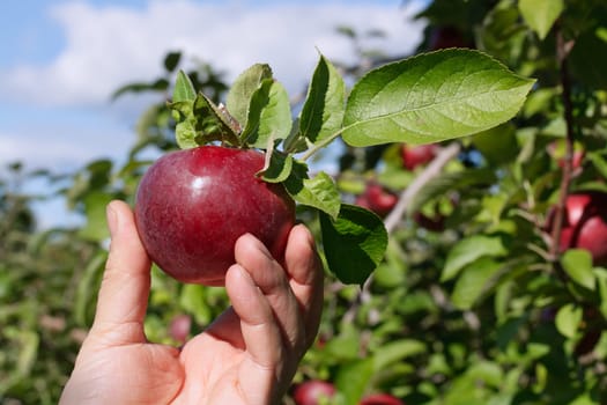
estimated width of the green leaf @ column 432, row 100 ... 40 mm.
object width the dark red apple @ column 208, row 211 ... 73 mm.
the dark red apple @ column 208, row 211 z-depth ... 540 mm.
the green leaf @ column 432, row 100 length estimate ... 88 mm.
